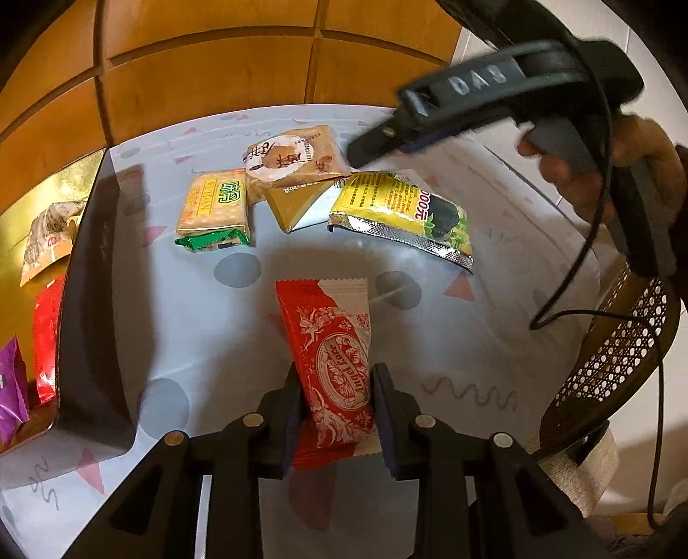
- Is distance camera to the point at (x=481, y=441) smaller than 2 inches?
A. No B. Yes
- A
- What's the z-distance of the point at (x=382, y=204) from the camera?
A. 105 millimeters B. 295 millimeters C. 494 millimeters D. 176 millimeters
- D
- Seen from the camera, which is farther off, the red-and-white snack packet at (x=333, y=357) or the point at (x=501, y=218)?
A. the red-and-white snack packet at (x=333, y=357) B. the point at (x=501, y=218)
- B
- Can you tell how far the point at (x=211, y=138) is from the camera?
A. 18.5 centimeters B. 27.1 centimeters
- B
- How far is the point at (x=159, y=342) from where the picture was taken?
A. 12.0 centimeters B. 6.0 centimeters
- A
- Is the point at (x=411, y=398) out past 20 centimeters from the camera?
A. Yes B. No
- B
